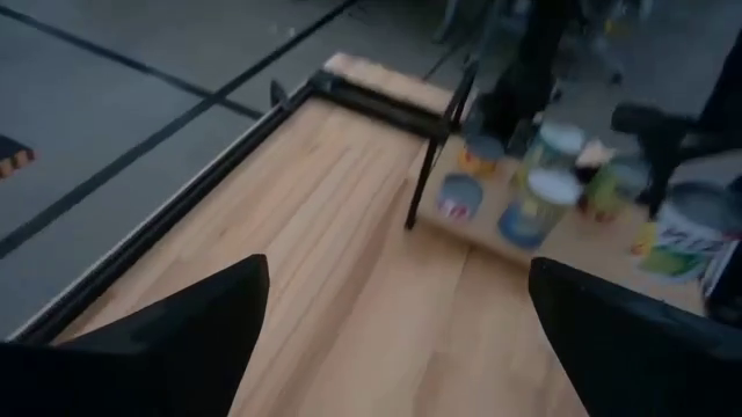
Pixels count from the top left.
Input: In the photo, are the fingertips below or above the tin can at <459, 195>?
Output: below
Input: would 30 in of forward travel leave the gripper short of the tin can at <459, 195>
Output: no
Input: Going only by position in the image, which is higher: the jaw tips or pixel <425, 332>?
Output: the jaw tips
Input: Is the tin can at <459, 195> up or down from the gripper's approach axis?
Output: down
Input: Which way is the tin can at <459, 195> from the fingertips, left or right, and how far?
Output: 4.3 in right
